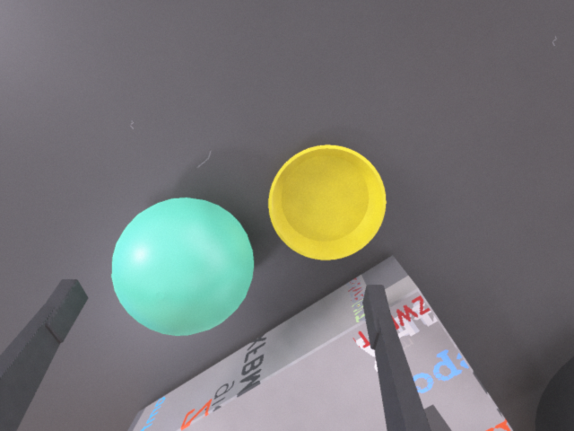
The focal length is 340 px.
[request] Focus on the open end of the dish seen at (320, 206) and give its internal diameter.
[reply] 4.9 cm
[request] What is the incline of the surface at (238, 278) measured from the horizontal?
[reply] 62 deg
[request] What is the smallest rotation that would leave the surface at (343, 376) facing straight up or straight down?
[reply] 0 deg
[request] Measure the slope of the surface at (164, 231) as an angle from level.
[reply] 49 deg
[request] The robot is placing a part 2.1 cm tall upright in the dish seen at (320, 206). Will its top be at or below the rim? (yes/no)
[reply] no
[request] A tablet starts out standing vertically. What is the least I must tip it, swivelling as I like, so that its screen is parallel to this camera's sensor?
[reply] 76 deg
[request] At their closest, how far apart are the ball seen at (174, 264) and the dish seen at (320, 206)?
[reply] 1.3 cm
